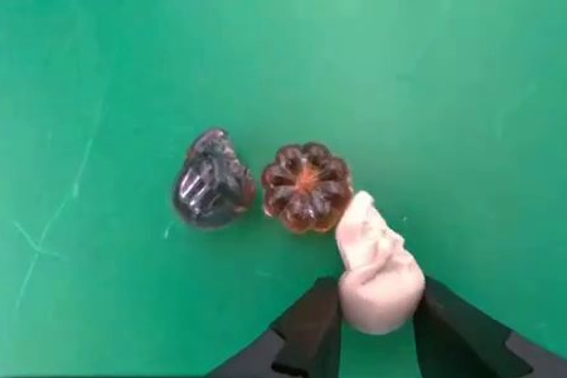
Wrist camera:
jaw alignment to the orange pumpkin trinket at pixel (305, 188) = left: 1.9 cm and up: 2.8 cm
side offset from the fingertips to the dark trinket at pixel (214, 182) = left: 4.1 cm
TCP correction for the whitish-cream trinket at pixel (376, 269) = left: 0.2 cm and up: 1.3 cm
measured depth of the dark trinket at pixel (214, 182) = 10.0 cm
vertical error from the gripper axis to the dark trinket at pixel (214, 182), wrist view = up: 3.1 cm
